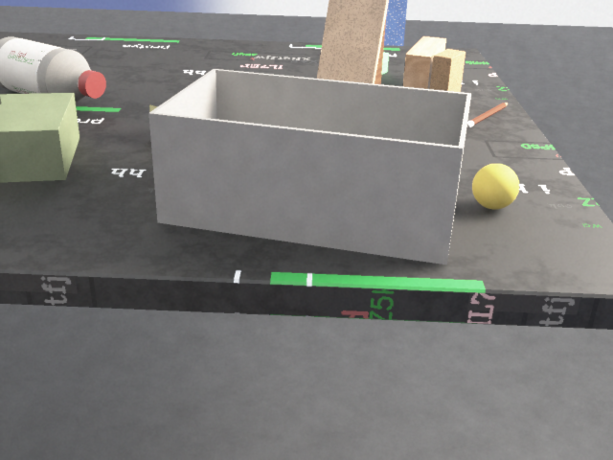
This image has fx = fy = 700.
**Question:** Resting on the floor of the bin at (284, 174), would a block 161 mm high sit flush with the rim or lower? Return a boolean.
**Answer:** false

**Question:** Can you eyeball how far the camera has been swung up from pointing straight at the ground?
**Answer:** around 62 degrees

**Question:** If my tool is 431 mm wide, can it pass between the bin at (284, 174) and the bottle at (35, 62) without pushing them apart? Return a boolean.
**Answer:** false

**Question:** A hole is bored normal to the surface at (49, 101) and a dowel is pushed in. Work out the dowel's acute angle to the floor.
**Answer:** around 90 degrees

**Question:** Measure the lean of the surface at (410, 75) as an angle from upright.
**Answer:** around 0 degrees

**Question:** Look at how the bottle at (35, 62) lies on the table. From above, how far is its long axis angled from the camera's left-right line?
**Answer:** around 33 degrees

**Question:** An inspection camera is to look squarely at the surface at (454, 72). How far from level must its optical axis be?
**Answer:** around 1 degree

